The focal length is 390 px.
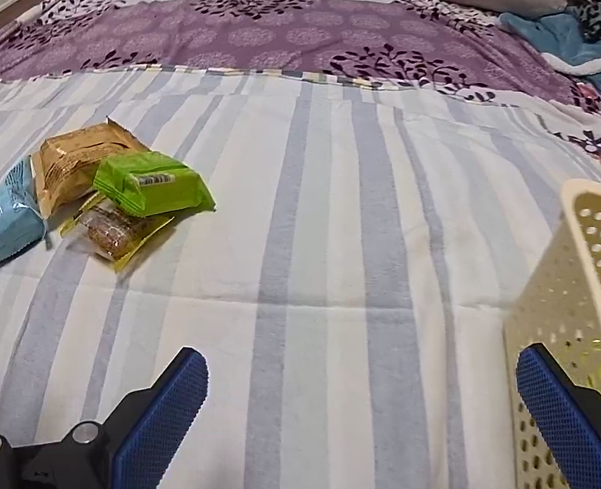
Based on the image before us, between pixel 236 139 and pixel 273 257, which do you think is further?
pixel 236 139

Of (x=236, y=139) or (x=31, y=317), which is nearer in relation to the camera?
(x=31, y=317)

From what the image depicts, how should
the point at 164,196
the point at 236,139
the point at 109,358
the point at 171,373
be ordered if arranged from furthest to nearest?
the point at 236,139, the point at 164,196, the point at 109,358, the point at 171,373

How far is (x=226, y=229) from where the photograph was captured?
0.889 ft

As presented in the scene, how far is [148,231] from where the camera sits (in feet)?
0.819

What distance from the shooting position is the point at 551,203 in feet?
1.004

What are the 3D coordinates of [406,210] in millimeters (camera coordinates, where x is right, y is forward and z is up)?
(80, 288, 26)

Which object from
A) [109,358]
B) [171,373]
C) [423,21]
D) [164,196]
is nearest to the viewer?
[171,373]

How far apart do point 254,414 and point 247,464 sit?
0.027 metres

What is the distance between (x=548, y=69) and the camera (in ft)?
2.454

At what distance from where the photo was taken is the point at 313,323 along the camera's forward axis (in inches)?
8.76

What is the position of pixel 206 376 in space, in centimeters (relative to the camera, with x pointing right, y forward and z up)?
(-3.1, 11.6, -4.1)

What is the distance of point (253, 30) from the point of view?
72.9 centimetres

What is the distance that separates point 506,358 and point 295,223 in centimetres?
16.7

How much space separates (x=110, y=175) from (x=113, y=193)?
1.3 cm

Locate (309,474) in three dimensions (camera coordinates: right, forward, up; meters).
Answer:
(0.001, 0.167, -0.112)

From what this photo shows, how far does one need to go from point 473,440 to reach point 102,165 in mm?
295

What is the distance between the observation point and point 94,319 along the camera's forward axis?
0.725 ft

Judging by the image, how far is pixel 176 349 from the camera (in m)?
0.211

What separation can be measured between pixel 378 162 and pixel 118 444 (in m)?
0.309

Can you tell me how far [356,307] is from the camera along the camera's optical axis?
22.9cm

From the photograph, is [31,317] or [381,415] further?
[31,317]

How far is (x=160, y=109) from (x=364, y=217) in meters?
0.269
